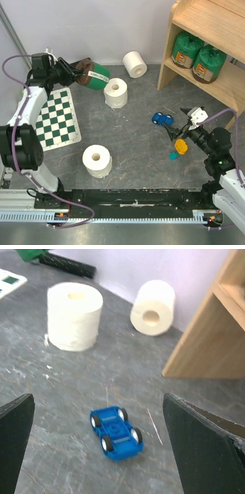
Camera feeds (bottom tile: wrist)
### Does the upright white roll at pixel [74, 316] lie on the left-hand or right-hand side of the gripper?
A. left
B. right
A

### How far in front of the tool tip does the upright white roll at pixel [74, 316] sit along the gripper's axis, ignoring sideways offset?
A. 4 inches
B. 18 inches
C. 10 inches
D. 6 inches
C

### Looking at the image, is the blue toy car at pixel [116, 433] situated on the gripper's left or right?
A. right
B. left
A

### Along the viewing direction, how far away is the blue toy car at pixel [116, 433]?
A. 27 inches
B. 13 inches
B

